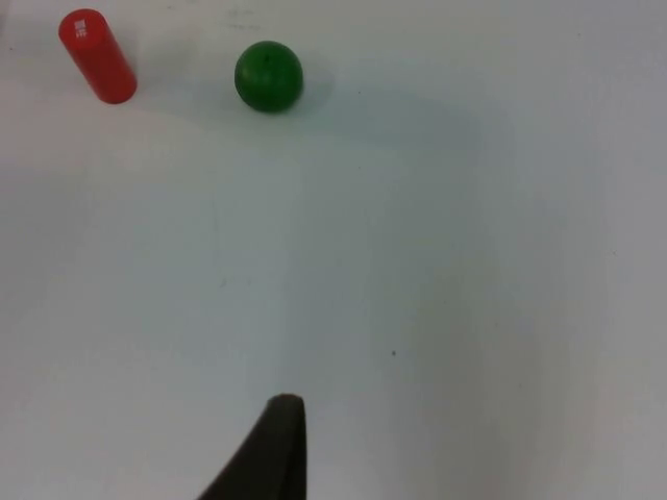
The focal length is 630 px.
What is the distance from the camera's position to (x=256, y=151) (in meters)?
0.42

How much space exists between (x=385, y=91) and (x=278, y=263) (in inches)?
5.56

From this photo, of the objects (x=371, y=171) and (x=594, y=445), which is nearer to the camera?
(x=594, y=445)

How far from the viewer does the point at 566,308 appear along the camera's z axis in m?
0.38

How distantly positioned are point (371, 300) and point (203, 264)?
106mm

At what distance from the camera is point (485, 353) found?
0.37m

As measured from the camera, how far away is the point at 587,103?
423 millimetres

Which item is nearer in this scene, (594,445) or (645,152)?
(594,445)

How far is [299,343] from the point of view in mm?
374

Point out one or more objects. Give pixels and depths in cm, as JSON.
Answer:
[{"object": "cylinder", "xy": [97, 57], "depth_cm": 38.9}]

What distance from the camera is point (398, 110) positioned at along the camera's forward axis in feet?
1.40

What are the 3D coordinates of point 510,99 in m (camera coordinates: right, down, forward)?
(0.118, -0.113, 0.426)

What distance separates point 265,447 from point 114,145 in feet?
1.22

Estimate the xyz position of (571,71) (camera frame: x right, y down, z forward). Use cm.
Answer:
(16.1, -13.3, 43.2)

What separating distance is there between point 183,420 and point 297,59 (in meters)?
0.23

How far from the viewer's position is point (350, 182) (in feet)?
1.34

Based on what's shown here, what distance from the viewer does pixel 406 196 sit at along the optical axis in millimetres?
404

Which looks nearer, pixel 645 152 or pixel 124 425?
pixel 124 425
